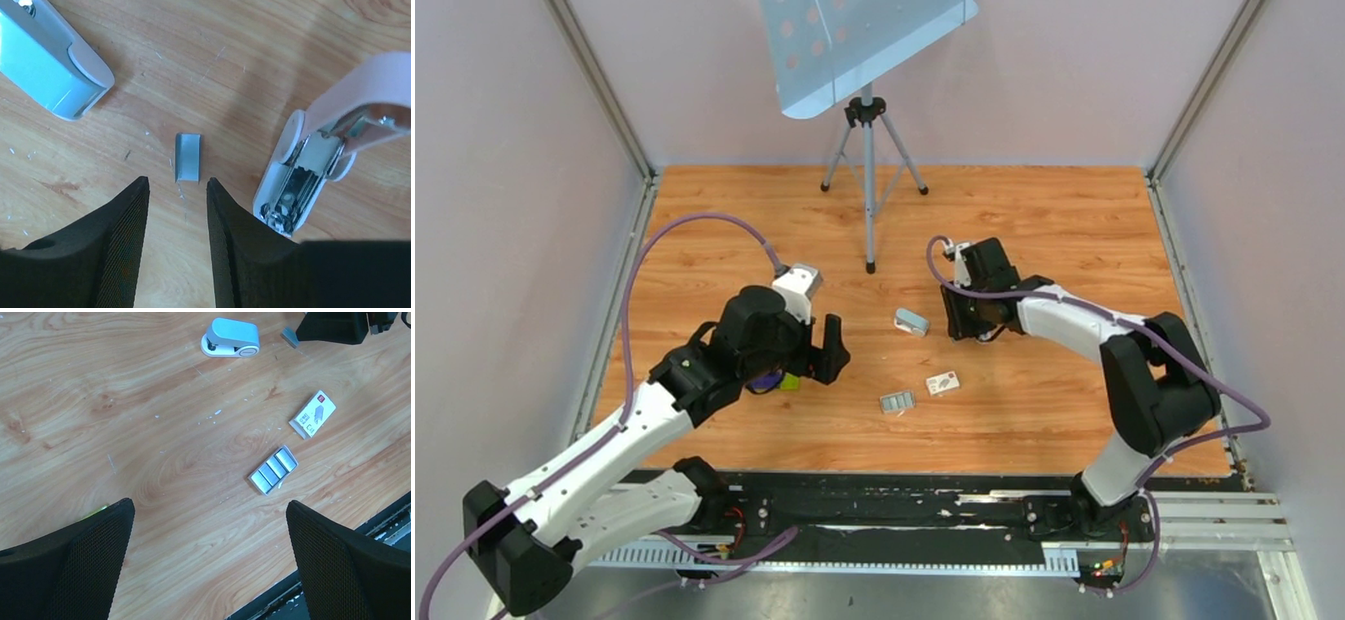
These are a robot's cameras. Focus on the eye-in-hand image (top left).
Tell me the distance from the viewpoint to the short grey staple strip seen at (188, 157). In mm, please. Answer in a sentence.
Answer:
The estimated depth of the short grey staple strip seen at (188, 157) from the camera is 173 mm.
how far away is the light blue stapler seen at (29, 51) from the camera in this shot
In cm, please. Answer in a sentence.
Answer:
The camera is separated from the light blue stapler seen at (29, 51) by 13 cm.
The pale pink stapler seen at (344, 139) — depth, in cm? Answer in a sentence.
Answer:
The estimated depth of the pale pink stapler seen at (344, 139) from the camera is 14 cm.
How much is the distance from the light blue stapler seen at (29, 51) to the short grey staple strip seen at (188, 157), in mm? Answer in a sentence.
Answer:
The distance separating the light blue stapler seen at (29, 51) and the short grey staple strip seen at (188, 157) is roughly 88 mm.
